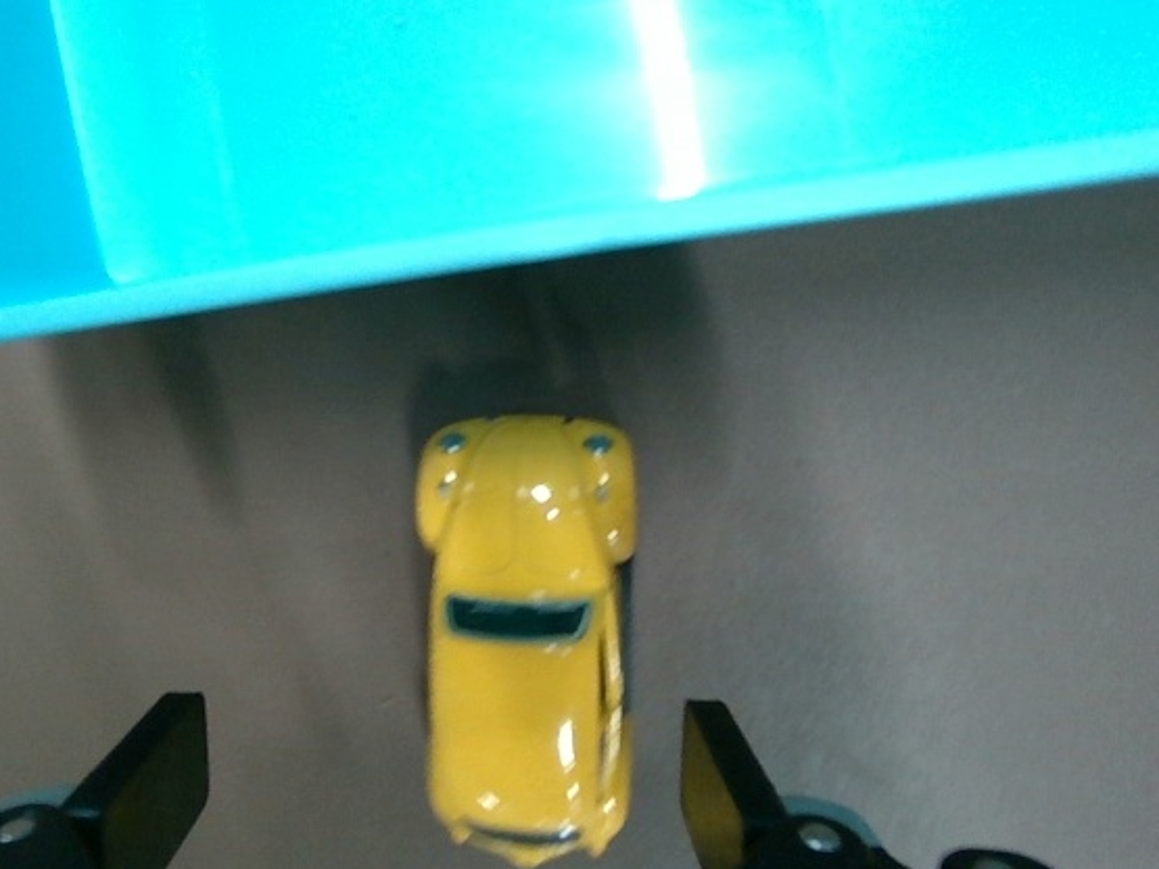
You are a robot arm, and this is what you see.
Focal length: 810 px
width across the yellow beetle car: 4 centimetres
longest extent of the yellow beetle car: 10 centimetres
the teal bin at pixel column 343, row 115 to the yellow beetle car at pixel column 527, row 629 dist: 12 centimetres
